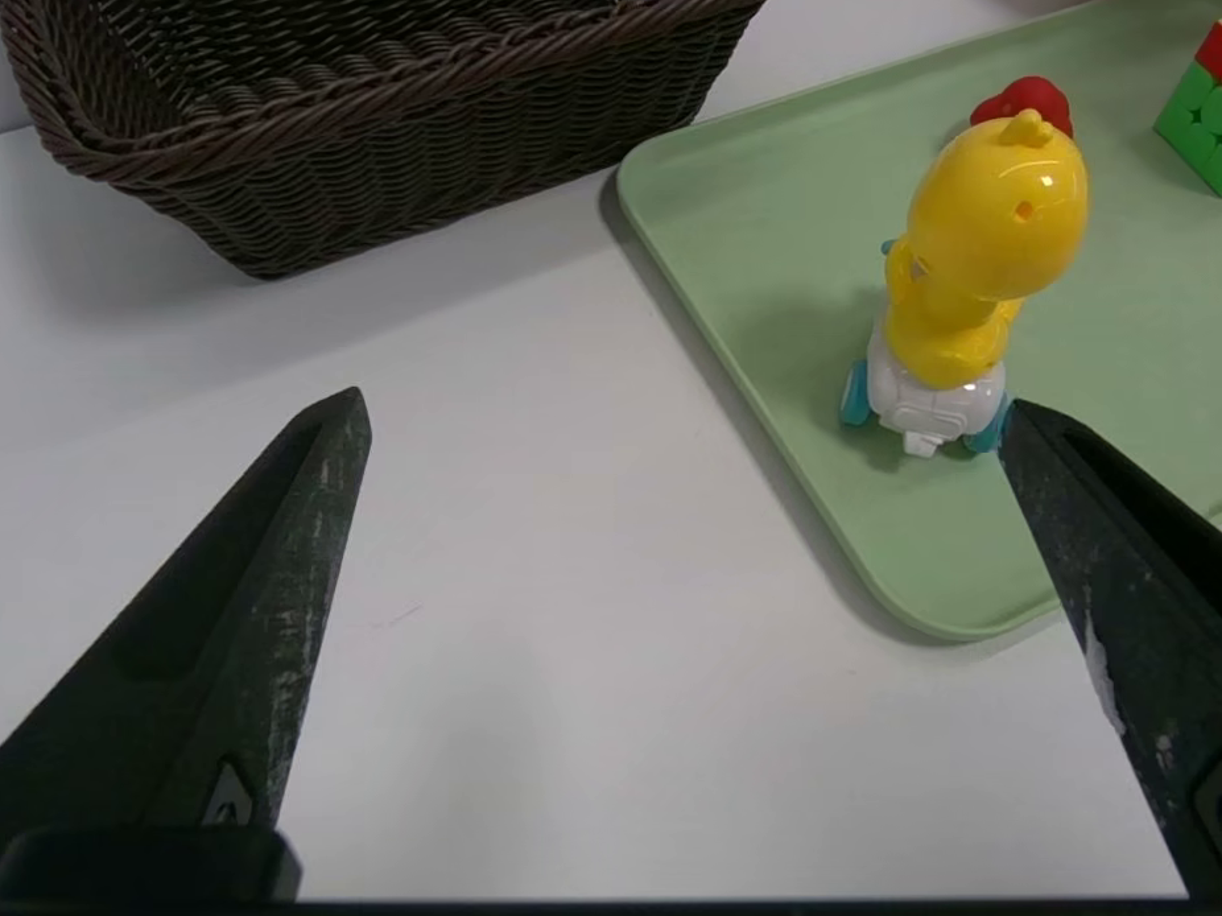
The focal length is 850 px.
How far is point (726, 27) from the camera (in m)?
0.350
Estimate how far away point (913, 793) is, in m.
0.259
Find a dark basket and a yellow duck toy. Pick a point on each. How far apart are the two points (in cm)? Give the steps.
Dark basket: pixel (327, 107), depth ≈ 28.2 cm
Yellow duck toy: pixel (995, 226), depth ≈ 24.0 cm
Gap across the image ≈ 21.0 cm
Depth gap = 28.2 - 24.0 = 4.2 cm
Distance = sqrt(gap across the image^2 + depth gap^2) = sqrt(21.0^2 + 4.2^2) = 21.4 cm
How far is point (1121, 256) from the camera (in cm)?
37.1
